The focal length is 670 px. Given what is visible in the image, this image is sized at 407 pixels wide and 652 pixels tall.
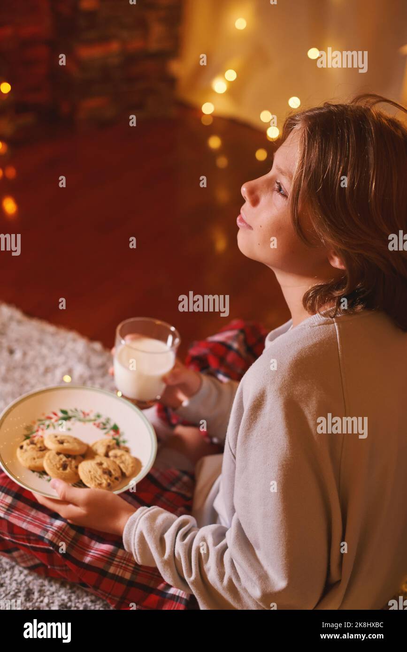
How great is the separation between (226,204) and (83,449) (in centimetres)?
168

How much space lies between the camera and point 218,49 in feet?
10.3

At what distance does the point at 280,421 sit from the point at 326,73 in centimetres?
224

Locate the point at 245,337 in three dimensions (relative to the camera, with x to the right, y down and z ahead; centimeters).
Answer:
(10, 3, 157)

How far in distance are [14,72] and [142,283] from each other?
121cm

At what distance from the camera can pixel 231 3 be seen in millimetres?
3016

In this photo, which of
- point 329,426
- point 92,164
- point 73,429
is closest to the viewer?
point 329,426

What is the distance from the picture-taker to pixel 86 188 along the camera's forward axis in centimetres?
264

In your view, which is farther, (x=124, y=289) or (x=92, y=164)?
(x=92, y=164)

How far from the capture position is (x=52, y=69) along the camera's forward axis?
9.48 ft

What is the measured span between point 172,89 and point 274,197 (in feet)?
7.92

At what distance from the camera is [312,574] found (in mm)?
901

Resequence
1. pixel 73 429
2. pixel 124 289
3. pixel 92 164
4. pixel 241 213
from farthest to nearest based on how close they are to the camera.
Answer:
pixel 92 164
pixel 124 289
pixel 73 429
pixel 241 213

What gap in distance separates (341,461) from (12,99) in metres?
2.34

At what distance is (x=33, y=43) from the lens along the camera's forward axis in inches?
108

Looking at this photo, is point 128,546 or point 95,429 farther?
point 95,429

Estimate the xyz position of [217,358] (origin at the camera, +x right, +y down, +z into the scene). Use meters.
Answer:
(0.03, 0.07, 1.53)

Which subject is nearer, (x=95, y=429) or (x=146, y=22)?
(x=95, y=429)

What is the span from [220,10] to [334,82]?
29.2 inches

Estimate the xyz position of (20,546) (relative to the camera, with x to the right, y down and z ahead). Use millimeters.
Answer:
(-313, 376, 1149)

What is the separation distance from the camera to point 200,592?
0.97 metres

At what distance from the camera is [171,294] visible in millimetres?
2188
